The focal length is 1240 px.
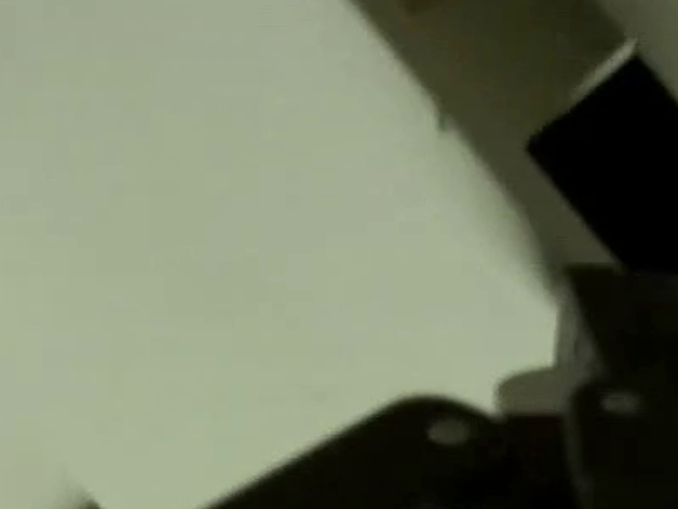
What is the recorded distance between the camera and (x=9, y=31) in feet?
0.733

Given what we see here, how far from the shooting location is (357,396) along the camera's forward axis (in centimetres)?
20.8

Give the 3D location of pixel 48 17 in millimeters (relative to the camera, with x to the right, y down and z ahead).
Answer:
(-50, -41, 216)

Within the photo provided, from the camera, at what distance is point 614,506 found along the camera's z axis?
10.1 cm

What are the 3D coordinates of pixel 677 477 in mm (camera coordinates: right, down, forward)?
(29, 19, 107)

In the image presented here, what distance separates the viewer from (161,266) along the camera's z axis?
22.3cm

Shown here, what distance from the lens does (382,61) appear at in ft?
0.596

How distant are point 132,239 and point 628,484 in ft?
0.447

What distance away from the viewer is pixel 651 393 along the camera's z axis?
0.129 m

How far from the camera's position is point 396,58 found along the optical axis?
0.592 feet

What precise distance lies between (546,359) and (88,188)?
91 mm

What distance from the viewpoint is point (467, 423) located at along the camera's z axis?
0.121 meters

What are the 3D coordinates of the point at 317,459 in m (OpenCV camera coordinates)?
(-0.002, 0.019, 0.115)

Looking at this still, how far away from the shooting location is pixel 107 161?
0.725 ft
